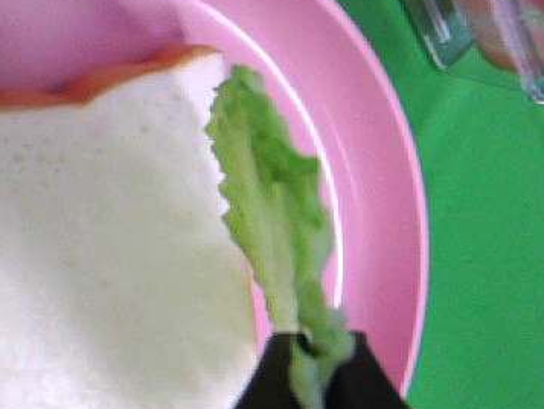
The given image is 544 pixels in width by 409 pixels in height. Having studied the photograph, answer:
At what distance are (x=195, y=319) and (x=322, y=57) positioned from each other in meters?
0.08

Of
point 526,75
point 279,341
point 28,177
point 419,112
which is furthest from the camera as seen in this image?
point 419,112

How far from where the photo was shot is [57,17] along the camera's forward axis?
0.586 ft

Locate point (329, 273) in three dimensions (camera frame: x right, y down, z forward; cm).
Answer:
(1.8, 2.2, 23.9)

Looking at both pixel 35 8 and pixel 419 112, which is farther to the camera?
pixel 419 112

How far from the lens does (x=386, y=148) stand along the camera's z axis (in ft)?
0.73

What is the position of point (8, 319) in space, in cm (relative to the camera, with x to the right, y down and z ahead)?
(-5.6, 2.4, 16.4)

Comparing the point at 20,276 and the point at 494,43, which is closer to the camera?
the point at 20,276

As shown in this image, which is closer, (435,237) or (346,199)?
(346,199)

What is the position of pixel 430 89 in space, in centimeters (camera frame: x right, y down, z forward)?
(5.7, -4.1, 26.6)

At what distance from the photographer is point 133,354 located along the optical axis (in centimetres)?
18.2

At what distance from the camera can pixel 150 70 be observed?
179 mm

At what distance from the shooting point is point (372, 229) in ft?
0.77

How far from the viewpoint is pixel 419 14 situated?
0.25m

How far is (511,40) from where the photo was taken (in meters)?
0.22

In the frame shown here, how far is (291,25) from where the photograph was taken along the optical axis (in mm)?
201

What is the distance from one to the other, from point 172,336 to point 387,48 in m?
0.12

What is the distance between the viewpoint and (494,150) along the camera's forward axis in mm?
291

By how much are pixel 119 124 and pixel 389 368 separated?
0.12 m

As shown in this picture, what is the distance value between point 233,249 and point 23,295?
2.04 inches

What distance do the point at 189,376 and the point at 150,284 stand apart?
28mm

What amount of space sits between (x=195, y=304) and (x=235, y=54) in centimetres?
6.8

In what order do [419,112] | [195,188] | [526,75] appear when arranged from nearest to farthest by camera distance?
1. [195,188]
2. [526,75]
3. [419,112]
